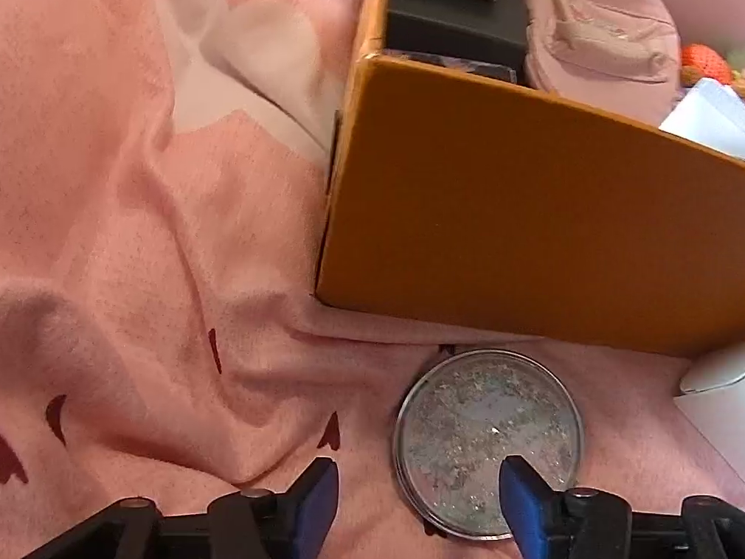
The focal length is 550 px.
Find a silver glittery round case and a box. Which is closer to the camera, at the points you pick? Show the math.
Silver glittery round case: pixel (483, 407), depth: about 19.9 cm
Box: pixel (483, 204), depth: about 13.1 cm
Depths: 13.1 < 19.9
Closer to the camera: box
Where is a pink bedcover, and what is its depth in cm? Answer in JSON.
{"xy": [89, 54], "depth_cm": 13.6}
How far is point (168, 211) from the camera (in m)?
0.160
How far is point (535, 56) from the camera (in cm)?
22.3
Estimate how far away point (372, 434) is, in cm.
19.3
